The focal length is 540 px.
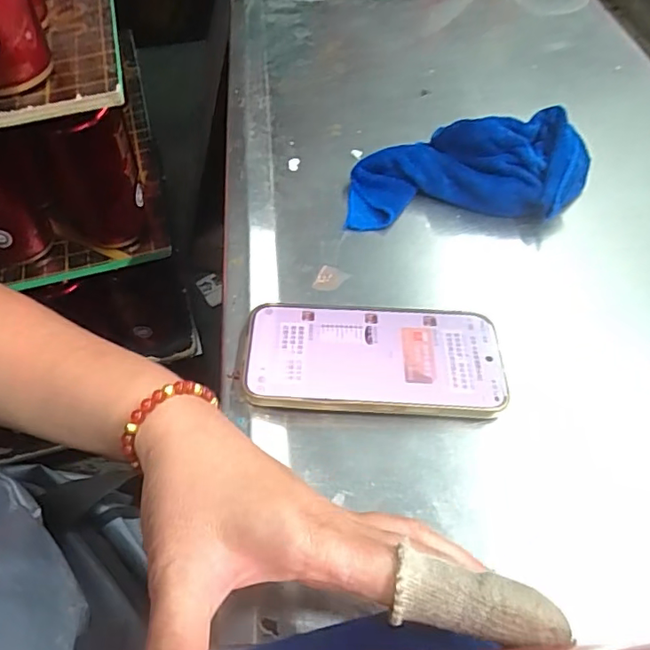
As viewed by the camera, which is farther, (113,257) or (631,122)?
(113,257)

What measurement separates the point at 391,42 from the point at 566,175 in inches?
11.63

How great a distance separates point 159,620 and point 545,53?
0.599 metres

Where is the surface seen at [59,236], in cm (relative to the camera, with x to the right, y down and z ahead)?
(-34.8, -11.5, 66.3)

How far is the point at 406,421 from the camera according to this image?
0.330 meters

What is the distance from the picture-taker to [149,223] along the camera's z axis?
0.685 meters

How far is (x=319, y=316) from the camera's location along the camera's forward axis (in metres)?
0.360

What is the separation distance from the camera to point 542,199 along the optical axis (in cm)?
41.6

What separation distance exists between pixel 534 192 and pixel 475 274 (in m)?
0.074

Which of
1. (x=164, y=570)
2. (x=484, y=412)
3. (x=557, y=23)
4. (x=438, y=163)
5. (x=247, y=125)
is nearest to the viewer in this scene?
(x=164, y=570)

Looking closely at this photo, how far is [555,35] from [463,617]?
58.0 centimetres

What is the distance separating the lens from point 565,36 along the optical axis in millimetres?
576

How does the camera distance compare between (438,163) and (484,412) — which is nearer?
(484,412)

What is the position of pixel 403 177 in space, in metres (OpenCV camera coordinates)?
(0.060, -0.117, 0.442)

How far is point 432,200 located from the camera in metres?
0.447

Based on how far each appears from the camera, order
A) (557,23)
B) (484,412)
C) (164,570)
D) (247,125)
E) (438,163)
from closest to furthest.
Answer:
(164,570) → (484,412) → (438,163) → (247,125) → (557,23)

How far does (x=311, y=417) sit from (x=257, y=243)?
155 mm

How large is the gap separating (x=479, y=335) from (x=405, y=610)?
20.4cm

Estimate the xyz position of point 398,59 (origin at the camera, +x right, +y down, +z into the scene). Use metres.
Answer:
(0.073, -0.278, 0.588)

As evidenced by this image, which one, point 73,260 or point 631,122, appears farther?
point 73,260

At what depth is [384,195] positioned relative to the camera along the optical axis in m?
0.445

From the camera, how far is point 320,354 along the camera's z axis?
1.121ft

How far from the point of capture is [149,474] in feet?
0.687
